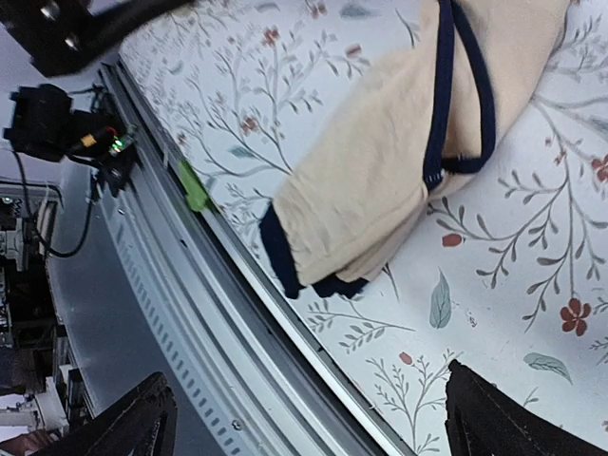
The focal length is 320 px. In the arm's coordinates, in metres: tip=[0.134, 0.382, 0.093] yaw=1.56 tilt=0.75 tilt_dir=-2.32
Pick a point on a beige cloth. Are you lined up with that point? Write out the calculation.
Beige cloth: at (349, 206)
Going straight down, the gripper lands at: (402, 324)
Offset right in the picture ≈ -0.021 m
Offset up in the picture ≈ 0.065 m
Picture right, in the arm's axes = (cos(yaw), sin(yaw)) = (cos(1.56), sin(1.56)) = (0.011, 1.000)
Picture up, in the arm's axes = (-sin(yaw), cos(yaw)) = (-1.000, 0.011)
Move = offset right · picture right + offset up · picture up = -0.021 · (0.011, 1.000) + 0.065 · (-1.000, 0.011) = (-0.065, -0.020) m
Target = tip + move = (0.134, 0.382) + (-0.065, -0.020) = (0.069, 0.362) m
Distance to move = √((-0.065)² + (-0.020)²) = 0.068 m
Lined up (within 0.02 m)? 0.068 ≥ 0.02, so no
